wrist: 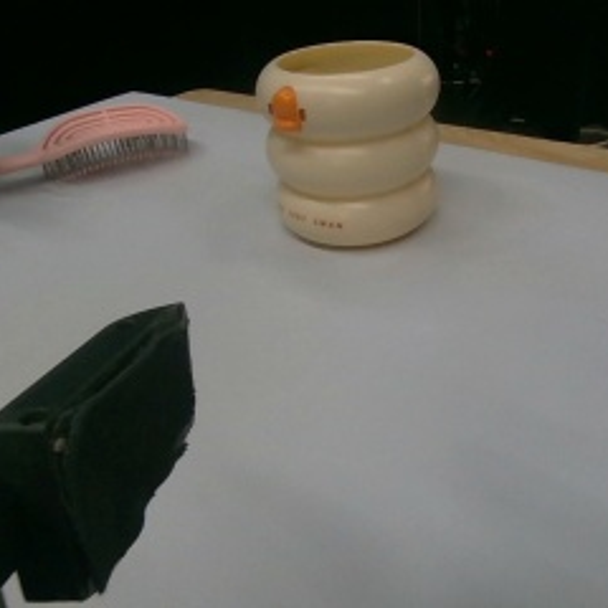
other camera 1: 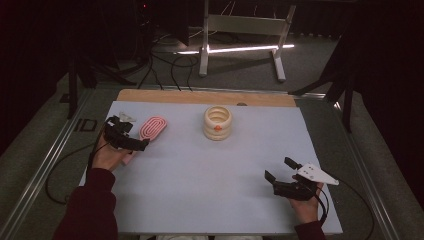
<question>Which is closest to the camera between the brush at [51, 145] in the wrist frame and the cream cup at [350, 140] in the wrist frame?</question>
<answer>the cream cup</answer>
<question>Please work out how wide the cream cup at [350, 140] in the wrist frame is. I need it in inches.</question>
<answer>3.7 in</answer>
